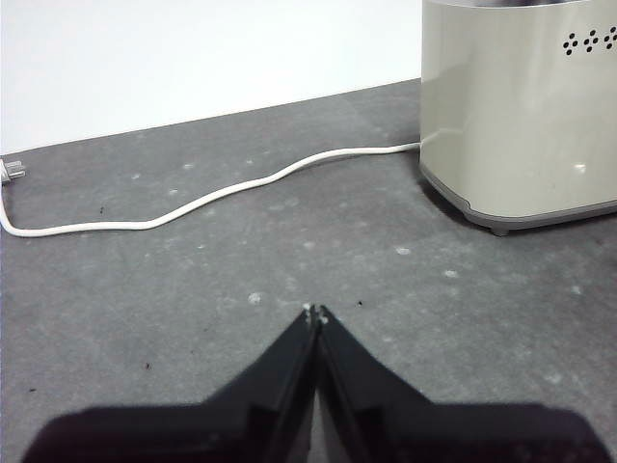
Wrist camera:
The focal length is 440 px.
1. What distance is the spot at pixel 497,25 from the camera at?
274 mm.
2. How far off is the spot at pixel 554,98 from whoever took this picture?
287 mm.
3. Measure the spot at pixel 497,25 to the spot at pixel 457,131, straight line.
84 mm.
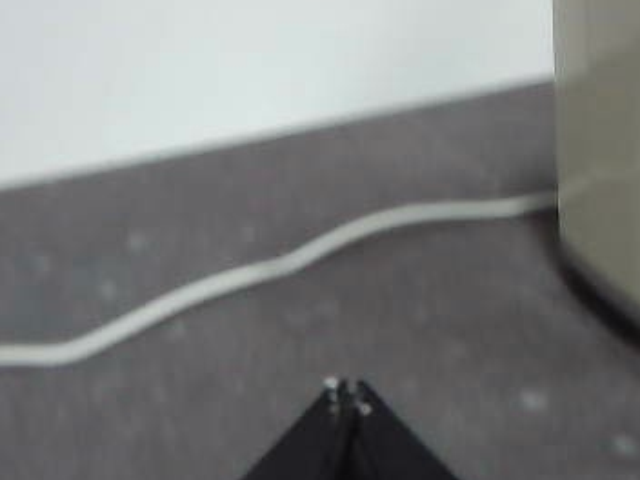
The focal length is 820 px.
4. What distance is the spot at pixel 250,273 from the camera at?
513 mm.
5. How far off is the spot at pixel 542,157 from whoever took this picture?
623 mm.
6. Measure the spot at pixel 264,200 to the spot at pixel 566,293, straight line.
261 mm.
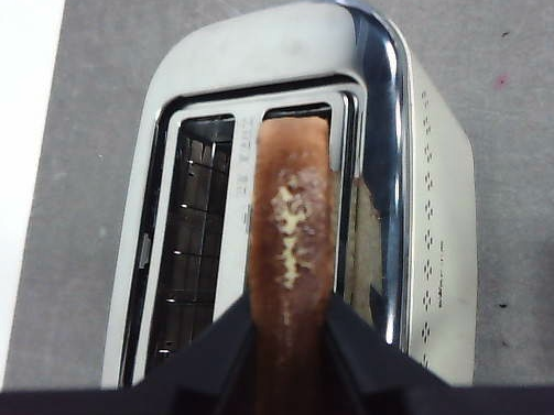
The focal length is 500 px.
7. What distance is the toaster at pixel 258,46 from the camera at?
252 mm.
8. How far off is the spot at pixel 97,331 from whoever took this picture?
533 mm.
9. Measure the toaster at pixel 258,46 to the crust at pixel 292,224, straight line.
175 mm.
